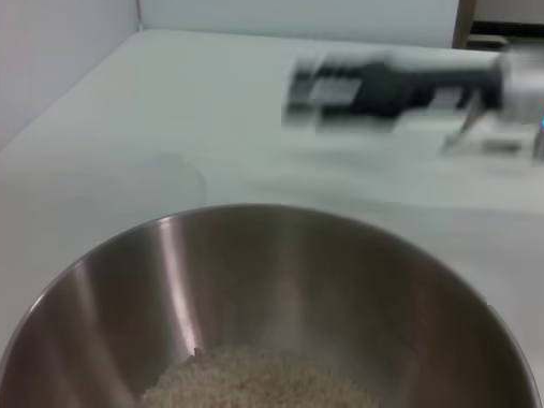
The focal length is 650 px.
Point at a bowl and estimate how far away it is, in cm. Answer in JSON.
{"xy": [297, 290], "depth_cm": 37.9}
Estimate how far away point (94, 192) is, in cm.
55.1
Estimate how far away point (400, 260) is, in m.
0.347
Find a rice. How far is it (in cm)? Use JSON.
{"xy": [255, 384], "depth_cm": 36.9}
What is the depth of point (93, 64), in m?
0.776
